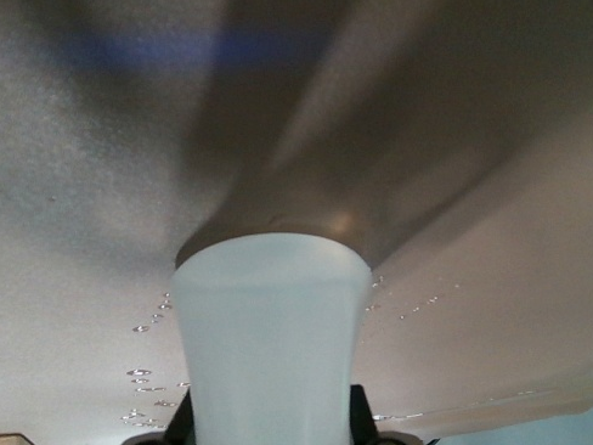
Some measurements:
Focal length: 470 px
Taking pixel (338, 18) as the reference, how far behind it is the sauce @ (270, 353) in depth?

0.044 m

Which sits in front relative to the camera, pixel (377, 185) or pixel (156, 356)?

pixel (377, 185)

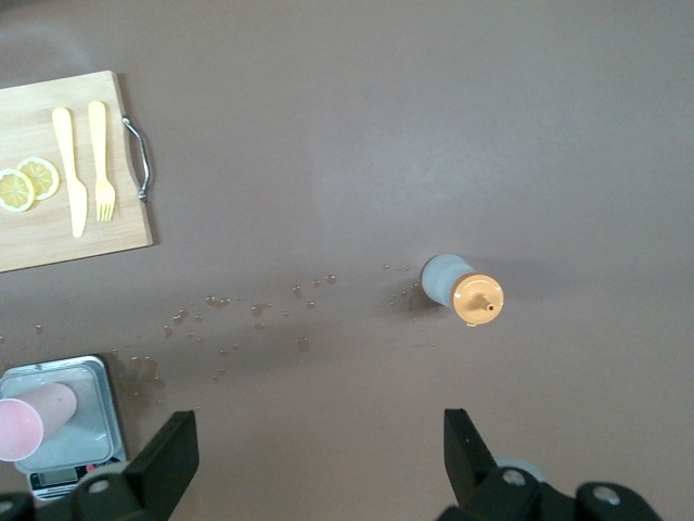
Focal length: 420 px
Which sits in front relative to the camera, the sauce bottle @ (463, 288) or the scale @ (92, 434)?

the sauce bottle

